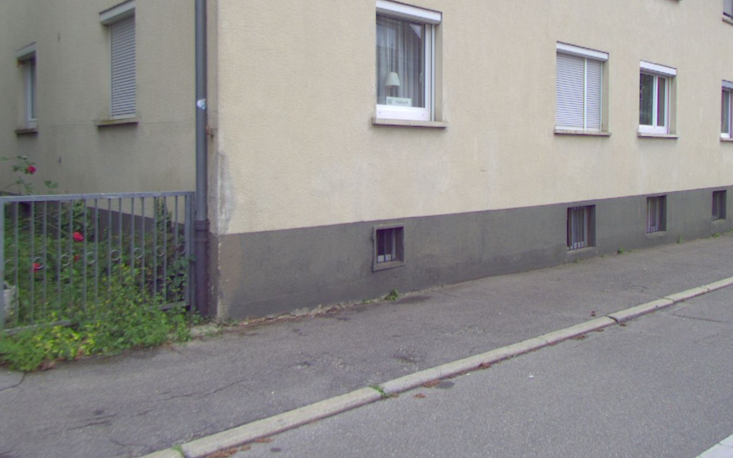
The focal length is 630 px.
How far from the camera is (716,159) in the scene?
47.9 ft

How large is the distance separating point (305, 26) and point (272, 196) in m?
1.74

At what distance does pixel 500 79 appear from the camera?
878 centimetres

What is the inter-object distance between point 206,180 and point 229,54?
1177 mm

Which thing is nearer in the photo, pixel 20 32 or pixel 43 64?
pixel 43 64

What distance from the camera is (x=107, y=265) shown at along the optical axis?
5951 millimetres

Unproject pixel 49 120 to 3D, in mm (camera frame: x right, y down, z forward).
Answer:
(-4939, -1620, 9726)

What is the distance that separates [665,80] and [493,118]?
6.61 m

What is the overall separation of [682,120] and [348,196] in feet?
31.0

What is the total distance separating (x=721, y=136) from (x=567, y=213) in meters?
7.16

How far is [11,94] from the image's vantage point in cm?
1129

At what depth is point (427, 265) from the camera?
7.96m

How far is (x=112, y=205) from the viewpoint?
25.7ft

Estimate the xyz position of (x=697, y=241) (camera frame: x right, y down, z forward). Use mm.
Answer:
(6986, 245, 13277)

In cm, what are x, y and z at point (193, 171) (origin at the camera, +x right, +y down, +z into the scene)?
(-173, -55, 628)

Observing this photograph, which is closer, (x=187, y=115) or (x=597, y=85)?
(x=187, y=115)

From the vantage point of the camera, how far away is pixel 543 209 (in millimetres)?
9714

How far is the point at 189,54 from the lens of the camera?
623cm

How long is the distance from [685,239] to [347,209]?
31.6 feet

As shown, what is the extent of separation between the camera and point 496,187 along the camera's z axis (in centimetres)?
891

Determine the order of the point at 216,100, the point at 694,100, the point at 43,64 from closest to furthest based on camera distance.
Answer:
the point at 216,100 < the point at 43,64 < the point at 694,100

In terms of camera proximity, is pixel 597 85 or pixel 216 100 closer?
pixel 216 100

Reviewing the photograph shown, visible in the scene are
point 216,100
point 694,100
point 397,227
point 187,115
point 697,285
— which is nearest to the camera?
point 216,100
